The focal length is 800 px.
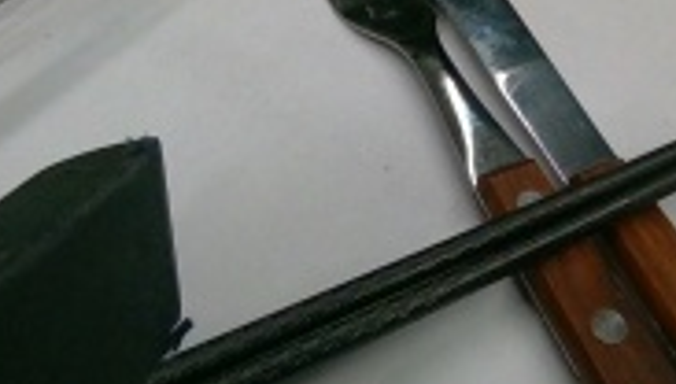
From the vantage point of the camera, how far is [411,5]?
7.22 inches

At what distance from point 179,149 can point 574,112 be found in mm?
81

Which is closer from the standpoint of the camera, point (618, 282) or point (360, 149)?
point (618, 282)

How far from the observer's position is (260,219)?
160 mm

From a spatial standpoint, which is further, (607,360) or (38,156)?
(38,156)

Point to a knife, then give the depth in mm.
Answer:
(578,171), 153 mm

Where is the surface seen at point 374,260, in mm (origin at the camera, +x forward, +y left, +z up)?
(153, -7, -13)

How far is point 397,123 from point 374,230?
26 mm

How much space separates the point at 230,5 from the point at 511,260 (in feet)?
0.310

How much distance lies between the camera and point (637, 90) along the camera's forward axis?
17.3 cm

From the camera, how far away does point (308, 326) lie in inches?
5.31

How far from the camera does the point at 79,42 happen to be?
7.35 inches

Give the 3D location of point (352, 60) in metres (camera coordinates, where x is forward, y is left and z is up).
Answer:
(0.181, -0.004, 0.029)

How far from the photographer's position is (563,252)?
0.140 metres

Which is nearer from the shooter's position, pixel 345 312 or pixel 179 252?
pixel 345 312

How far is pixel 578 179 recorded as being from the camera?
0.152 m

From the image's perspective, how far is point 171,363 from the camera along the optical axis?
0.434 ft

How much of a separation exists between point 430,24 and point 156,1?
2.51 inches
